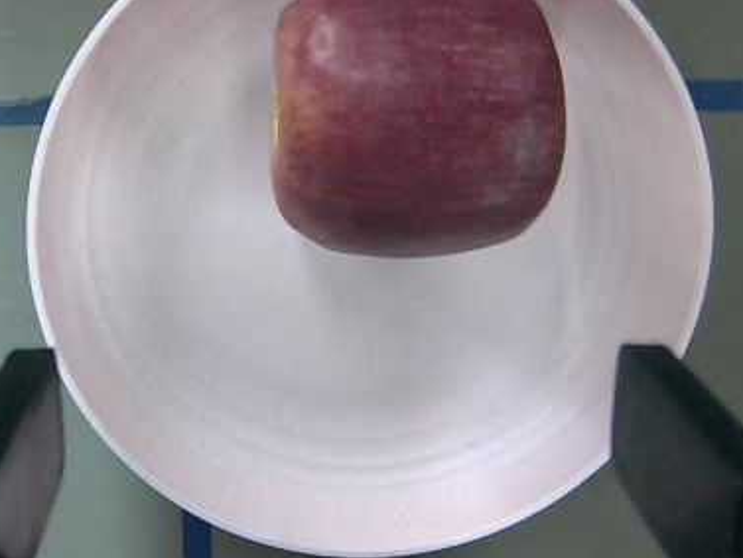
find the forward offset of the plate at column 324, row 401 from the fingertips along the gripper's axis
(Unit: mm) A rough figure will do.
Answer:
122 mm ahead.
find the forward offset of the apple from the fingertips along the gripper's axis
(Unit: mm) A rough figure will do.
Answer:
49 mm ahead.
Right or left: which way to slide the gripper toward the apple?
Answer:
Going by the photo, right.
